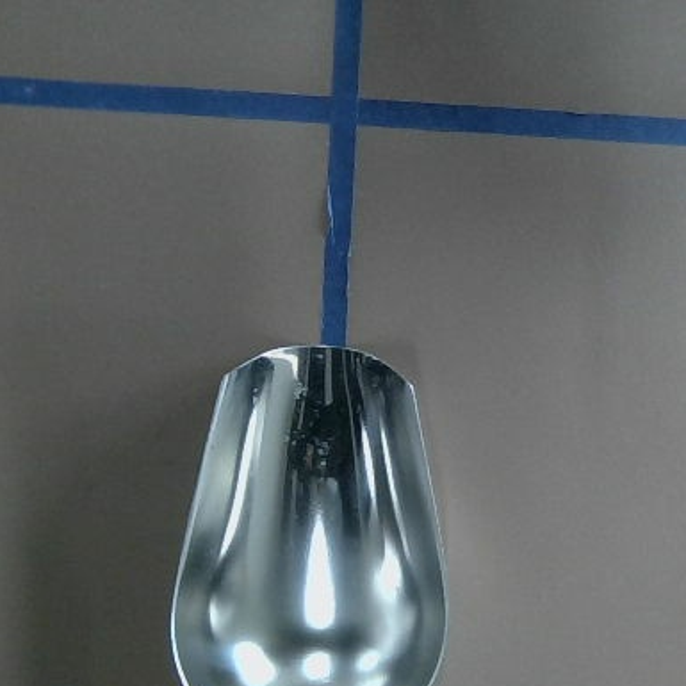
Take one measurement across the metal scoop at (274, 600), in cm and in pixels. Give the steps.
Physical size ≈ 9.8 cm
Opposite edges: (175, 600), (444, 600)
Size in the image = 444 - 175 = 269 px
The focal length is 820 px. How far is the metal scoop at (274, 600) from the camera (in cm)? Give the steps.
Distance from the camera = focal length × physical size / size in the image = 820 × 9.8 / 269 = 29.9 cm
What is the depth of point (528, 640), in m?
0.335
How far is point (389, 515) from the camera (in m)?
0.306
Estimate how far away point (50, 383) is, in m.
0.319
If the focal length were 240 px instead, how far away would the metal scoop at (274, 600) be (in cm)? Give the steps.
Distance from the camera = focal length × physical size / size in the image = 240 × 9.8 / 269 = 8.7 cm
